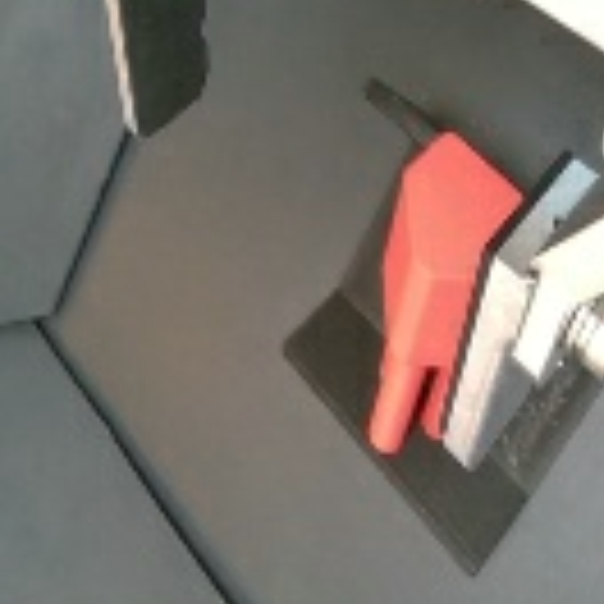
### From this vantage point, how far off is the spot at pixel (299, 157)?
roughly 38.4 cm

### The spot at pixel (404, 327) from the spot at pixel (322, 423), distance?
roughly 12.4 cm

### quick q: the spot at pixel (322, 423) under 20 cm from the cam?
no

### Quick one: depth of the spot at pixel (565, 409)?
roughly 31.6 cm

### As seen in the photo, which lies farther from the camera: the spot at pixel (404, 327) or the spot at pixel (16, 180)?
the spot at pixel (16, 180)

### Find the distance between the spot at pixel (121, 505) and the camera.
roughly 42.0 cm

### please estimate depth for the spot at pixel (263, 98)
roughly 39.4 cm

